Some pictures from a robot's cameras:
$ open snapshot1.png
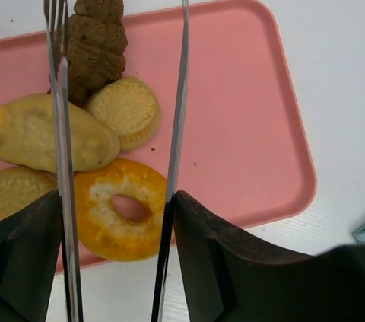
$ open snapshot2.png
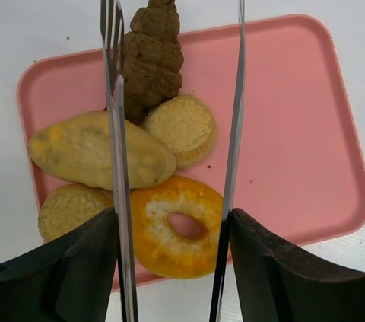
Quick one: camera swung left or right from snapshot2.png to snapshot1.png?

right

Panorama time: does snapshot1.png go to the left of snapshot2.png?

no

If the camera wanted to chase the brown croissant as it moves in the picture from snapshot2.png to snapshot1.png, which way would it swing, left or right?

left

